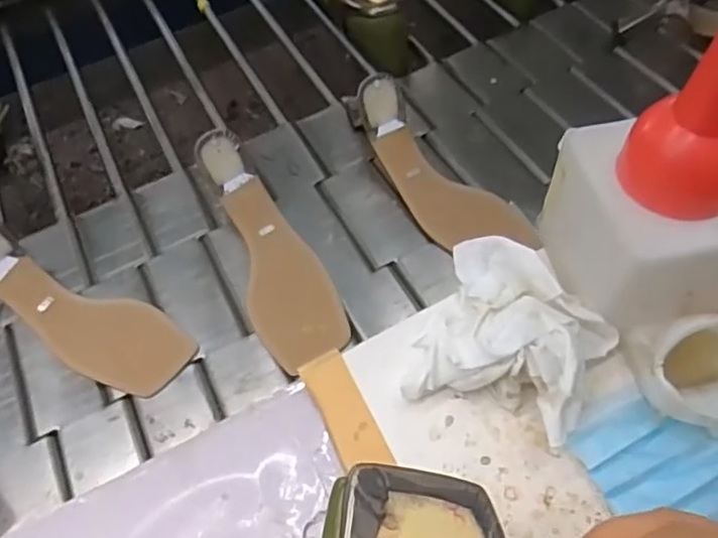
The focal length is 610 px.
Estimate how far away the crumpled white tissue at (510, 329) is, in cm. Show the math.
Endpoints: (483, 237), (415, 400)
Actual size ≈ 12.4 cm
Apparent size = √((483 - 415)² + (400 - 237)²) = 177 px
Distance from the camera = focal length · actual size / apparent size = 610 · 12.4 / 177 = 42.7 cm
